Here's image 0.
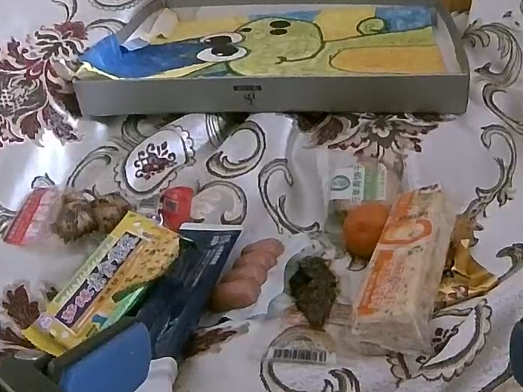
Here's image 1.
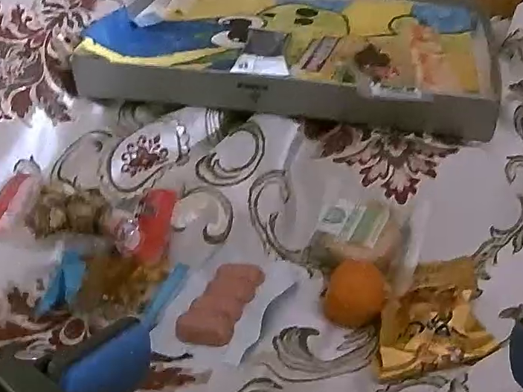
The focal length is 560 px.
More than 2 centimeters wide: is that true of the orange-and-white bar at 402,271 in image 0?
yes

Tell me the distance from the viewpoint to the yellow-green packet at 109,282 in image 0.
Around 30.1 centimeters.

